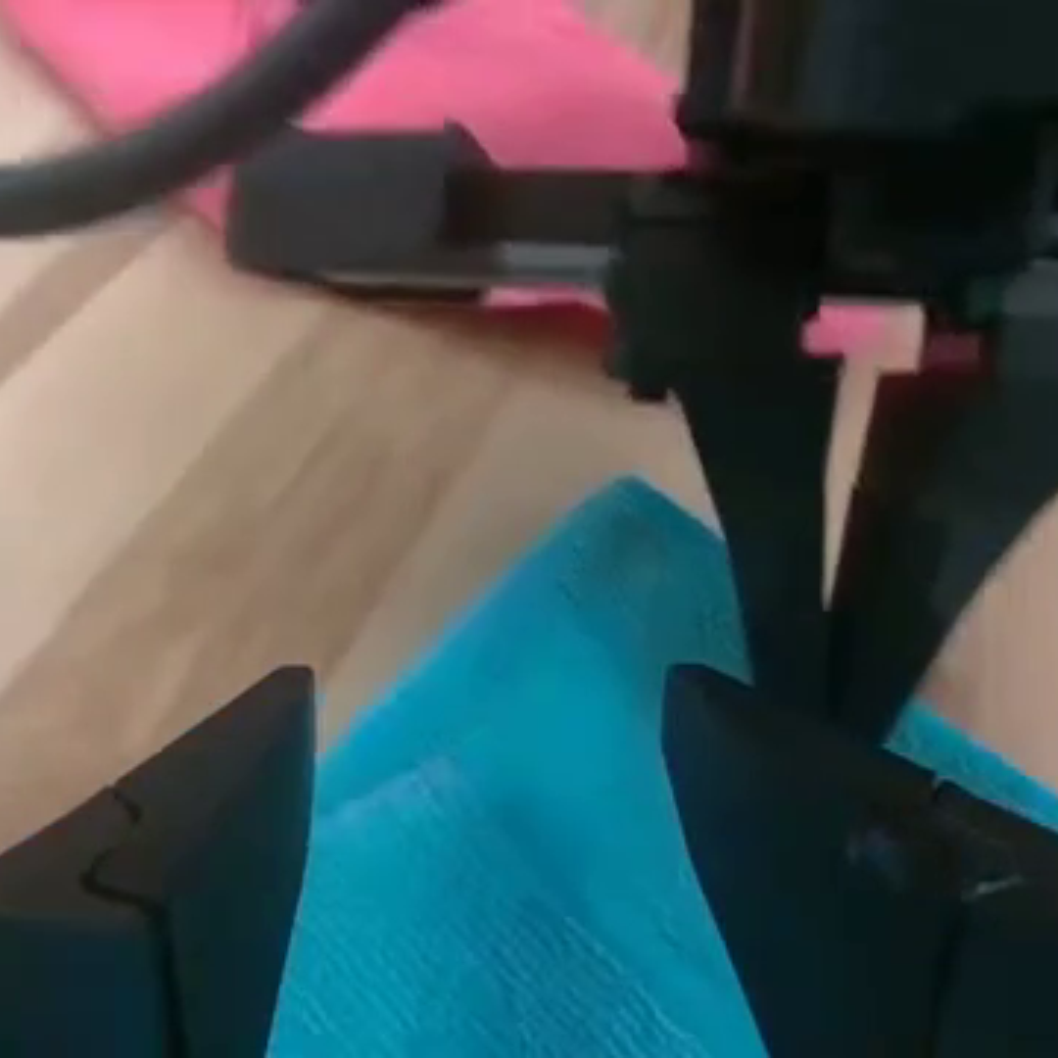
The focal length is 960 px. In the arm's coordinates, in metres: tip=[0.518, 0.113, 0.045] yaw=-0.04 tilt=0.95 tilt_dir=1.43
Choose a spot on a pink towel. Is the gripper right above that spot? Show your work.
Pink towel: at (504, 69)
Going straight down, the gripper lands at: (418, 830)
Error right in the picture ≈ 0.021 m
Error up in the picture ≈ 0.196 m
Picture right, in the arm's axes = (cos(yaw), sin(yaw)) = (cos(-0.04), sin(-0.04)) = (0.999, -0.040)
Picture up, in the arm's axes = (-sin(yaw), cos(yaw)) = (0.040, 0.999)
Move = error right × picture right + error up × picture up = 0.021 × (0.999, -0.040) + 0.196 × (0.040, 0.999) = (0.029, 0.195) m
New position = tip + move = (0.518, 0.113) + (0.029, 0.195) = (0.547, 0.308) m
Length of the move = √(0.029² + 0.195²) = 0.197 m
Lined up (within 0.02 m)? 0.197 ≥ 0.02, so no
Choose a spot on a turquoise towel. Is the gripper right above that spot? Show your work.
Turquoise towel: at (504, 936)
Going straight down, the gripper lands at: (418, 830)
Error right in the picture ≈ 0.013 m
Error up in the picture ≈ -0.017 m
Picture right, in the arm's axes = (cos(yaw), sin(yaw)) = (cos(-0.04), sin(-0.04)) = (0.999, -0.040)
Picture up, in the arm's axes = (-sin(yaw), cos(yaw)) = (0.040, 0.999)
Move = error right × picture right + error up × picture up = 0.013 × (0.999, -0.040) + (-0.017) × (0.040, 0.999) = (0.012, -0.018) m
New position = tip + move = (0.518, 0.113) + (0.012, -0.018) = (0.530, 0.095) m
Length of the move = √(0.012² + (-0.018)²) = 0.022 m
Lined up (within 0.02 m)? 0.022 ≥ 0.02, so no
